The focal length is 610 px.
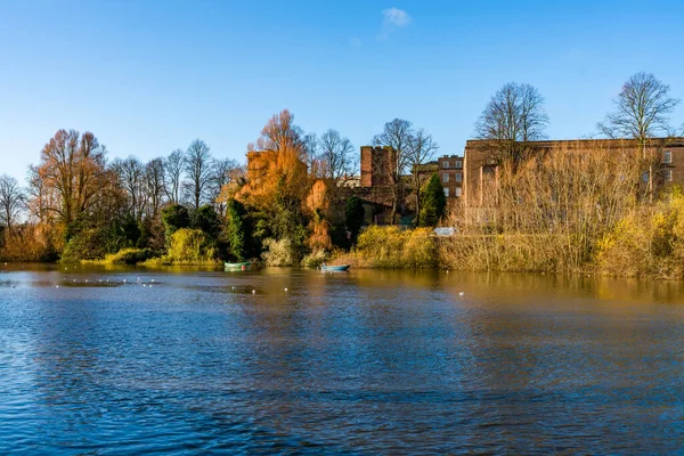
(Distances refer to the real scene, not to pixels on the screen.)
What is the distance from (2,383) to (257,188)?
4957cm

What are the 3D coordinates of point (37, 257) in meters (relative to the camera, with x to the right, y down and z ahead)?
(-32.79, 3.13, 66.12)

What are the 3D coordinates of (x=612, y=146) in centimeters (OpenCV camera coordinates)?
(2467, -743, 5603)

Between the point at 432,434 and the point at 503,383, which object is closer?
the point at 432,434

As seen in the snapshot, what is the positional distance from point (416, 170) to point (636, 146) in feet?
75.2

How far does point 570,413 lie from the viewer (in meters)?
10.2

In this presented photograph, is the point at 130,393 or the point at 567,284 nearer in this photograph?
the point at 130,393

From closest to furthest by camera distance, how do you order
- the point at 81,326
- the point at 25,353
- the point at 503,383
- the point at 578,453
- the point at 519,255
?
the point at 578,453, the point at 503,383, the point at 25,353, the point at 81,326, the point at 519,255

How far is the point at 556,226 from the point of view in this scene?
4453 centimetres

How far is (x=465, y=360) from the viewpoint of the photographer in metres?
14.1

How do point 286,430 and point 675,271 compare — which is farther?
point 675,271

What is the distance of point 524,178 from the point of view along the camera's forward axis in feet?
151

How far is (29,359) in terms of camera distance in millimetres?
14102

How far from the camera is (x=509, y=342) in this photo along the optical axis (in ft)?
53.4

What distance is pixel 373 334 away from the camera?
17.6 m

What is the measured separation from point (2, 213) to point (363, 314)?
71.5 m

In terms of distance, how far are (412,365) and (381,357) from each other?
104cm

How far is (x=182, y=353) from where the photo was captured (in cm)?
1484

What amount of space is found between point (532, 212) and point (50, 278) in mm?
33934

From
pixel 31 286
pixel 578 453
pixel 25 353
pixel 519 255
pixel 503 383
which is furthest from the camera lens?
pixel 519 255

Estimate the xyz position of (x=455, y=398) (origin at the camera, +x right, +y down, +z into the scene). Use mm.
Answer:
(2045, 3072, 11086)

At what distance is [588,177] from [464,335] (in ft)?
99.5

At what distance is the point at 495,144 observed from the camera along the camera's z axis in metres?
56.7
